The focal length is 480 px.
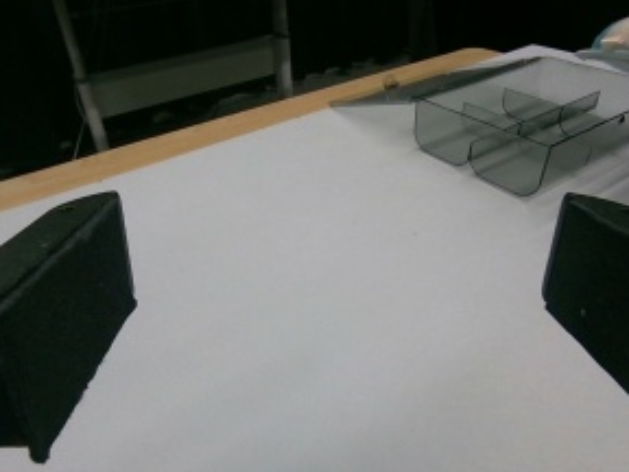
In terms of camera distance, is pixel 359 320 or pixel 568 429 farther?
pixel 359 320

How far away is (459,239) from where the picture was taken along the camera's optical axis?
31.5cm

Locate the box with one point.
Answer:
[540,114]

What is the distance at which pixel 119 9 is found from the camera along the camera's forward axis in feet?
6.117

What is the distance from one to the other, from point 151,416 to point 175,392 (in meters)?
0.015

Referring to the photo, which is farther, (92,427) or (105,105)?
(105,105)

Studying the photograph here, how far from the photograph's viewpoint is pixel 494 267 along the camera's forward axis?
29.0 centimetres

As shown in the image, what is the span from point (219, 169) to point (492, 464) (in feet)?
0.996

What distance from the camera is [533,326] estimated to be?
9.84 inches

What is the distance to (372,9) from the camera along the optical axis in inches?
101.17

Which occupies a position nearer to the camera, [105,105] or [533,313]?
[533,313]

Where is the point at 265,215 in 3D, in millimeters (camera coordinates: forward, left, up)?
(345, 36, 15)

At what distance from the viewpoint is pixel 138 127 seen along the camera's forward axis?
6.998 ft

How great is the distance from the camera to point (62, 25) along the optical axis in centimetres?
143.0

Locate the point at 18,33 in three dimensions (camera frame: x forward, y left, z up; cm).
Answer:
(154.5, 98.6, 67.4)

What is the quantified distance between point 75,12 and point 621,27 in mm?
2020

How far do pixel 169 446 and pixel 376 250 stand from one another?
169 mm

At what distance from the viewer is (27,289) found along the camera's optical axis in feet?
0.217
